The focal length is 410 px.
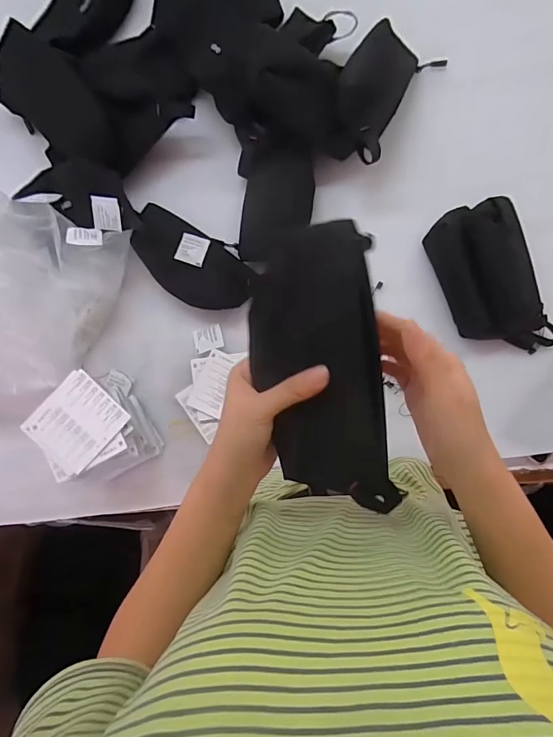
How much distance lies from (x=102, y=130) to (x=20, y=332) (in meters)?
0.296

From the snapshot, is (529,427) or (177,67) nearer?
(529,427)

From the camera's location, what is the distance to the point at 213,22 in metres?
0.651

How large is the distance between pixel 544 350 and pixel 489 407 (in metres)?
0.111

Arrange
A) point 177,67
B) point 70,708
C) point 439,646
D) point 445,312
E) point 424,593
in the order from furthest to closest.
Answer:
1. point 177,67
2. point 445,312
3. point 70,708
4. point 424,593
5. point 439,646

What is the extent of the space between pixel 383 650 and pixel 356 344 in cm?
18.0

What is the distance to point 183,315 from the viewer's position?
62.9cm

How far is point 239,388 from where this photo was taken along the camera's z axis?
0.318m

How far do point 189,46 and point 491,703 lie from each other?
80.8 centimetres

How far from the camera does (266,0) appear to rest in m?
0.654

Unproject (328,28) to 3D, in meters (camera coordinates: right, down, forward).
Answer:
(0.081, -0.462, 0.635)

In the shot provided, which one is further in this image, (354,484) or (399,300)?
(399,300)

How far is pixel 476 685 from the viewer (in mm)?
165

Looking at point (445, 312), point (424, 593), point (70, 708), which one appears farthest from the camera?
point (445, 312)

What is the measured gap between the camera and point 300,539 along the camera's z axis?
29.8 cm

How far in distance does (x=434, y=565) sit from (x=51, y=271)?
22.36 inches

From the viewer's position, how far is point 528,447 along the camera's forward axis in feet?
1.797

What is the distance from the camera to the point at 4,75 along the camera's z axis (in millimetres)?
654

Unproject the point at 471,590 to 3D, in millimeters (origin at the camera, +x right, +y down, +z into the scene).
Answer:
(114, 130, 210)

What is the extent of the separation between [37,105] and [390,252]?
1.729 feet

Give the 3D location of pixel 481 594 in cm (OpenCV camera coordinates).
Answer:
(11.9, 13.1, 20.6)

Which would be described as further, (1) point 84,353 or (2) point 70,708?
(1) point 84,353

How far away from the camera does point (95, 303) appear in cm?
63.0
